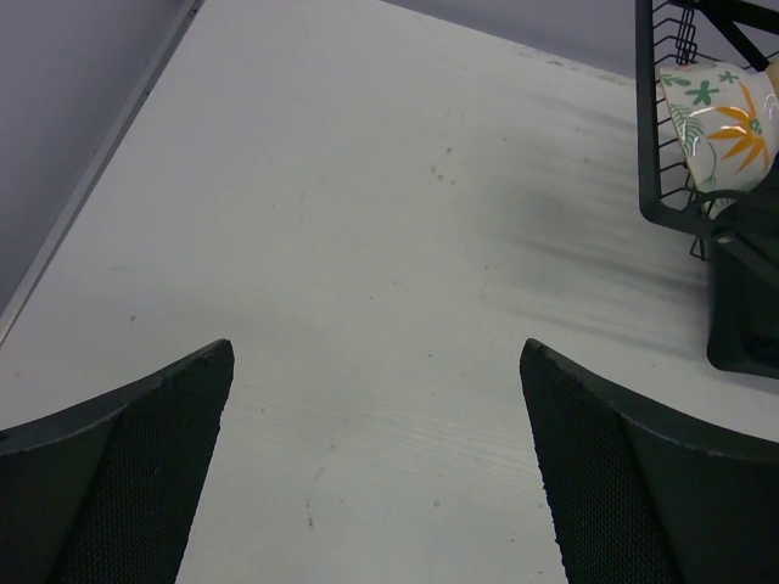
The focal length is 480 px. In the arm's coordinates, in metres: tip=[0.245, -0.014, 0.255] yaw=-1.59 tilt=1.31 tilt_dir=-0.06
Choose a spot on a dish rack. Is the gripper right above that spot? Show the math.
Dish rack: pixel (737, 237)
Going straight down, the gripper lands at: (332, 466)
Error right in the picture ≈ 0.248 m
Error up in the picture ≈ 0.126 m
Picture right, in the arm's axes = (cos(yaw), sin(yaw)) = (cos(-1.59), sin(-1.59)) = (-0.019, -1.000)
Picture up, in the arm's axes = (-sin(yaw), cos(yaw)) = (1.000, -0.019)
Move = error right · picture right + error up · picture up = 0.248 · (-0.019, -1.000) + 0.126 · (1.000, -0.019) = (0.121, -0.250) m
Target = tip + move = (0.245, -0.014) + (0.121, -0.250) = (0.366, -0.264) m
Distance to move = √(0.121² + (-0.250)²) = 0.278 m
Lined up (within 0.02 m)? 0.278 ≥ 0.02, so no
